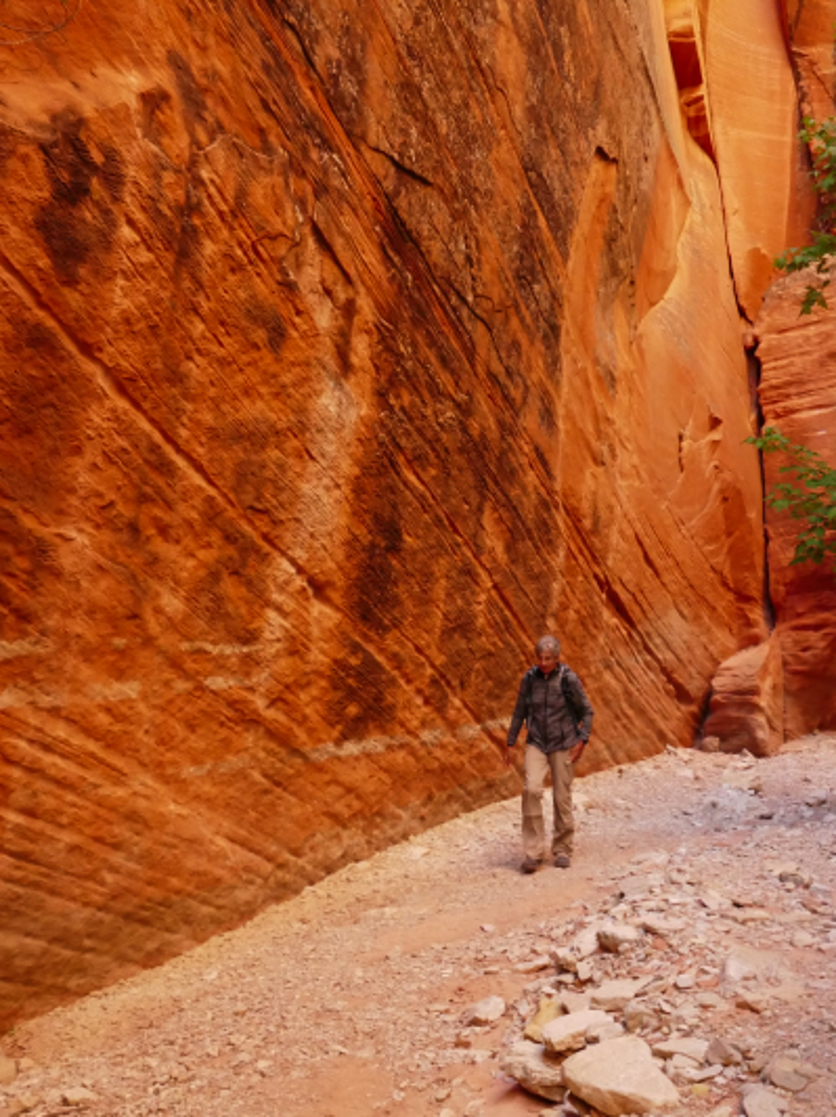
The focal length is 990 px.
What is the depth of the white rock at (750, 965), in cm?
465.8
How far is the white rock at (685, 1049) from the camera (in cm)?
393.4
